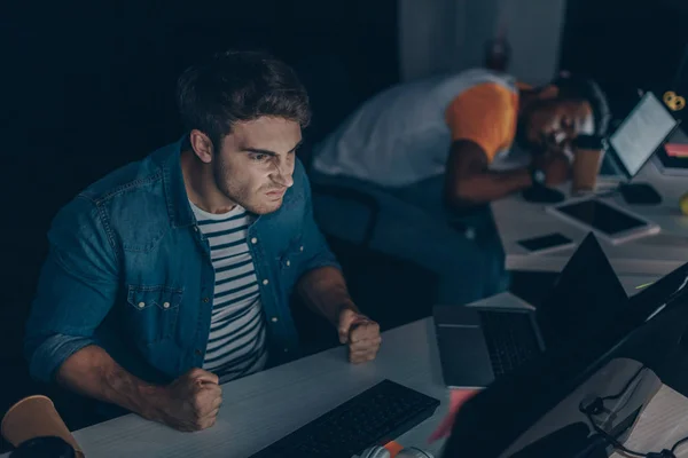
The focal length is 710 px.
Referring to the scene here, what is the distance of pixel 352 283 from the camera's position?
274cm

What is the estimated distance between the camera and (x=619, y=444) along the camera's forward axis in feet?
3.92

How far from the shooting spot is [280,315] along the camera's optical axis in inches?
70.2

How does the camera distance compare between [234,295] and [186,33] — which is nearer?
[234,295]

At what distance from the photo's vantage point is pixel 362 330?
4.90 feet

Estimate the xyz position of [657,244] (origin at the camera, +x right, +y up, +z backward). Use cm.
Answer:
(92, -5, -207)

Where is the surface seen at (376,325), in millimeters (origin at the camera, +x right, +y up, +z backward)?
(69, -205, -1500)

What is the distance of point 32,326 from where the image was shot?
1.43m

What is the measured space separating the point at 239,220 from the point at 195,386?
48 centimetres

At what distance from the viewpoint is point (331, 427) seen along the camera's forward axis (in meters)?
1.29

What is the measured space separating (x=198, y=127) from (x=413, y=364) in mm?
685

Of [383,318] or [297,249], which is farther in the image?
[383,318]

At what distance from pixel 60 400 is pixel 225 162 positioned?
2.10 feet

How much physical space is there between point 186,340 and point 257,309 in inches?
7.6

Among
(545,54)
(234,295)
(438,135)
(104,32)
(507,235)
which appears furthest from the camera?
(545,54)

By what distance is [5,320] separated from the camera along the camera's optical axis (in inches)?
116

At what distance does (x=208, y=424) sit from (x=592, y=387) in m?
0.69

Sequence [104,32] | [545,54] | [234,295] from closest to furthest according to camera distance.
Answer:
[234,295], [104,32], [545,54]

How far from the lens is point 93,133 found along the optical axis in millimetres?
3361

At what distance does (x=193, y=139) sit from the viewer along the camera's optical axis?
153 cm

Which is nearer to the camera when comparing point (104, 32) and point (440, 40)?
point (104, 32)

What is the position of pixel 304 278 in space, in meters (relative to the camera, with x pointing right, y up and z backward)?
(-0.10, -0.13, -1.79)

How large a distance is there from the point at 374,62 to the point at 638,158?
2209mm
